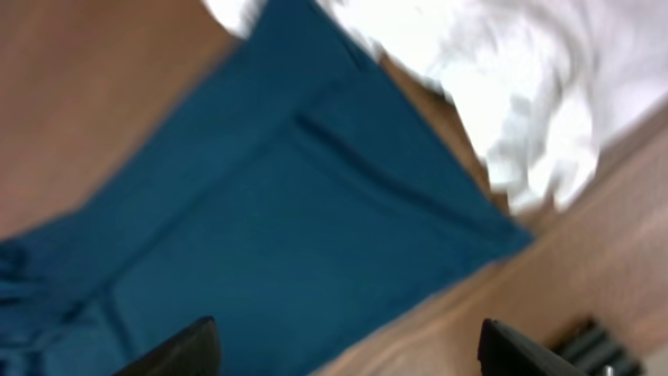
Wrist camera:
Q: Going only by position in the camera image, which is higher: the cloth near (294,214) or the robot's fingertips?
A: the cloth near (294,214)
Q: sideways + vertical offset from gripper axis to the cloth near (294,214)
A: 7.1 cm left / 10.9 cm down
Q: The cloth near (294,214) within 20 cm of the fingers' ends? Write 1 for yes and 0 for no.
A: 0
